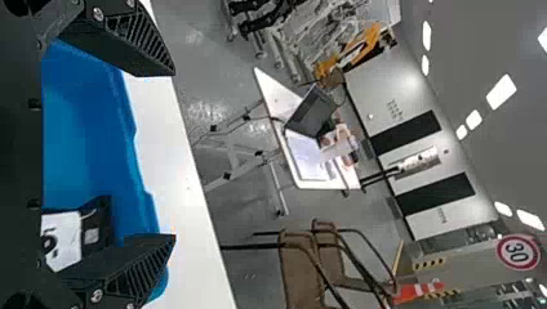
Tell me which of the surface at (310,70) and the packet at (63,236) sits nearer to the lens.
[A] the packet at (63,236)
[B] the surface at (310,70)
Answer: A
